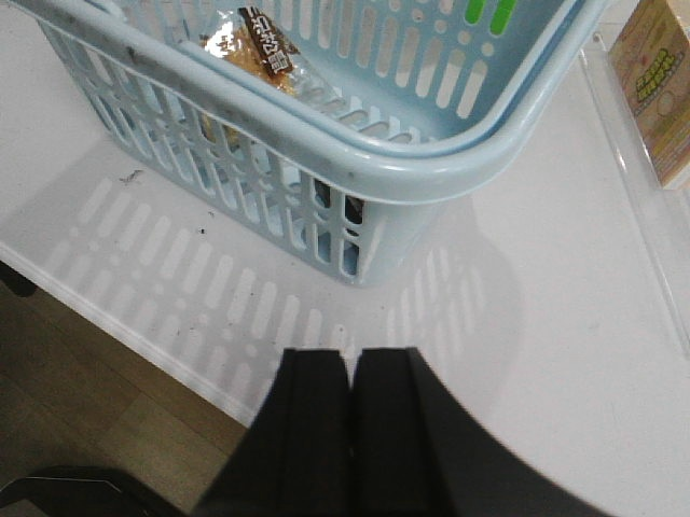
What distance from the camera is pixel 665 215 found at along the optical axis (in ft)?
1.40

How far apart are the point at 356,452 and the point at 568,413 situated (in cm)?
30.9

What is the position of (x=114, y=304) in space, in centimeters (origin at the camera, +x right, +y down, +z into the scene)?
(-15.4, 3.9, 36.2)

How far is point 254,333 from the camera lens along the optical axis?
359mm

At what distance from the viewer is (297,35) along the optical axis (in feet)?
1.50

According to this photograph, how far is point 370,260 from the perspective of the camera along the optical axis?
1.052ft

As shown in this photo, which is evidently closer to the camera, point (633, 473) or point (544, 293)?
point (633, 473)

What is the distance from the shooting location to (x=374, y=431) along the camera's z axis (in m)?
0.09

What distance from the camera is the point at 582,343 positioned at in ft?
1.22

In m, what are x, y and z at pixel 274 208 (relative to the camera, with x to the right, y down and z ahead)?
(-0.044, -0.024, 0.344)

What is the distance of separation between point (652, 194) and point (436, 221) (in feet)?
0.60

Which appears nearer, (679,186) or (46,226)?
(46,226)

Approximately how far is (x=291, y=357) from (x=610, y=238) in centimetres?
37.5

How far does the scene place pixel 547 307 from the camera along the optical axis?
0.38 m

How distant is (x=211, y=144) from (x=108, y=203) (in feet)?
0.45

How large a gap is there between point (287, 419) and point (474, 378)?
0.951 ft

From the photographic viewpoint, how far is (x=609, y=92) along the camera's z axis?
19.12 inches

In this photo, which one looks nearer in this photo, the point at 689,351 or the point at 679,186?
the point at 689,351

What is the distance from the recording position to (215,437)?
3.401ft

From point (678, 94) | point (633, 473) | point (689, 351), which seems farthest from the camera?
point (678, 94)

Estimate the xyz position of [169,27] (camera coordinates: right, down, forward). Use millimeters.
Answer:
(-137, -175, 428)

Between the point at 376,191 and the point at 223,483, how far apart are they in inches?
5.78

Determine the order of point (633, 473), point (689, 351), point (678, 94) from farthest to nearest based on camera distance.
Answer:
point (678, 94) > point (689, 351) > point (633, 473)
